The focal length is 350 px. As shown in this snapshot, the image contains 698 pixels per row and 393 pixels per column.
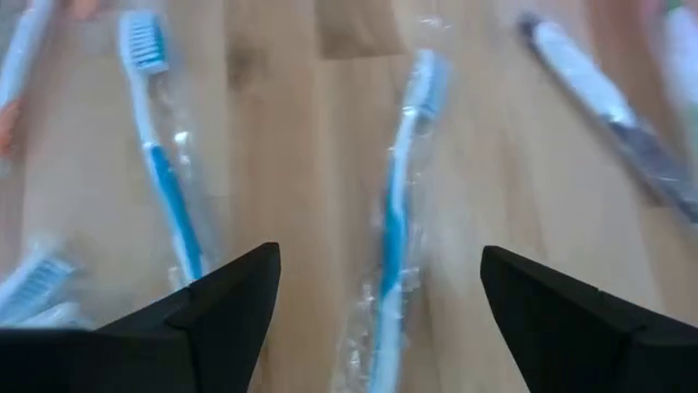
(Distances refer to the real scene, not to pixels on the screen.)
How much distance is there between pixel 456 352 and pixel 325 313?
5.4 cm

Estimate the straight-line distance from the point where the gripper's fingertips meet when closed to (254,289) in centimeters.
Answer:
4.1

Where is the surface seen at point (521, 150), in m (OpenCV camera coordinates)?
(0.076, -0.021, 0.154)

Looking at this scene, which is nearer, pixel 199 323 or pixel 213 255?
pixel 199 323

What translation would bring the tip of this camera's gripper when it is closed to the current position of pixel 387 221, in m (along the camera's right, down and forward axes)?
(0.006, -0.009, 0.039)

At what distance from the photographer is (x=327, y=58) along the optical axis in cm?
16.2

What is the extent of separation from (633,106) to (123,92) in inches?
8.97

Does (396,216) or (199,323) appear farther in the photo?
(396,216)

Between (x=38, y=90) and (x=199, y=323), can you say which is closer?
(x=199, y=323)

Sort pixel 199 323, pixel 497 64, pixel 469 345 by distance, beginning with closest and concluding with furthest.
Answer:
1. pixel 199 323
2. pixel 469 345
3. pixel 497 64

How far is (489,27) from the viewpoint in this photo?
0.542 feet

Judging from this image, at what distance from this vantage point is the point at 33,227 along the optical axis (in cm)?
14.5

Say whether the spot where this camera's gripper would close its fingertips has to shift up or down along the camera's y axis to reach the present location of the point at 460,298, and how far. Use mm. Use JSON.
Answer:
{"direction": "down", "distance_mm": 22}

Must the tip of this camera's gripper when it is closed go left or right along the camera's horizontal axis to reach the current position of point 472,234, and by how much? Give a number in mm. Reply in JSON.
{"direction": "right", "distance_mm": 41}

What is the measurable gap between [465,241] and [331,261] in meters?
0.056

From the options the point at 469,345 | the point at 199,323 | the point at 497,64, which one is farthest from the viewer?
the point at 497,64

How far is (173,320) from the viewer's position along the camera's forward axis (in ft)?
0.198

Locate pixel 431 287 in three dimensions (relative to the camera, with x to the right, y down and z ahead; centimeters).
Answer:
(3.3, 3.6, 14.4)

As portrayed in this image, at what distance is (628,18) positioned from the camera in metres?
0.166

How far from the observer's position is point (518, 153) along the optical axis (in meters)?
0.154

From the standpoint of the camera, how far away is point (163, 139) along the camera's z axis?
6.00 inches

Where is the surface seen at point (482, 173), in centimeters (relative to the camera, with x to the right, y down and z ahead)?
(5.8, -1.1, 15.3)

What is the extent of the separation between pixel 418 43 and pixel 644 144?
109 mm

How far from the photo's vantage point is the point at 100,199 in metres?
0.147

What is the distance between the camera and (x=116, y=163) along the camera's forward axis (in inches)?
5.92

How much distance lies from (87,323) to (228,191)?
7.4cm

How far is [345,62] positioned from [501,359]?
142mm
